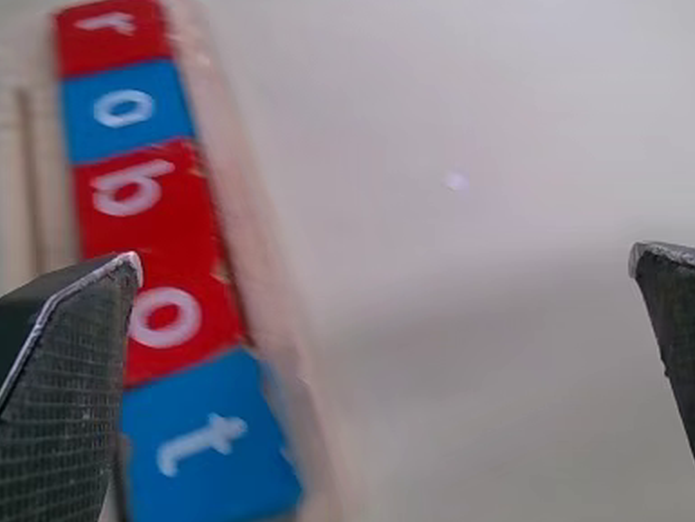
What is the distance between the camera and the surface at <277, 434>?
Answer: About 13.2 cm.
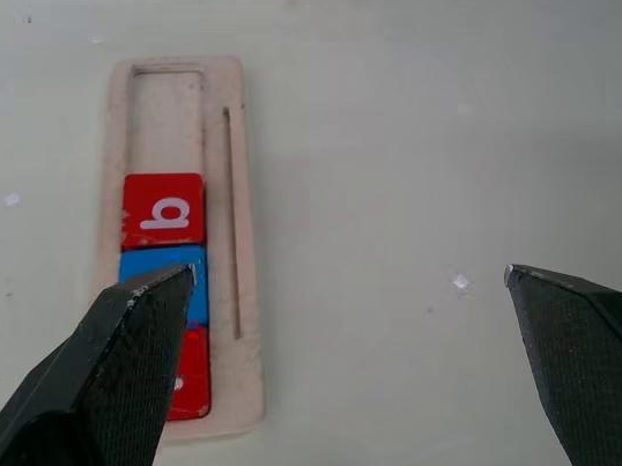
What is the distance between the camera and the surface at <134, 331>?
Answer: About 7.0 cm.
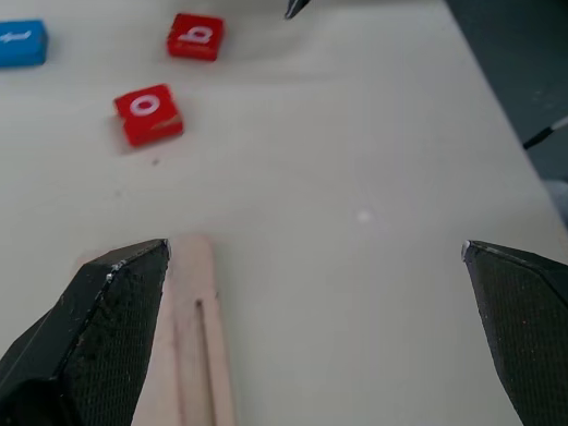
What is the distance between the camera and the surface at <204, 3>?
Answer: About 28.6 cm.
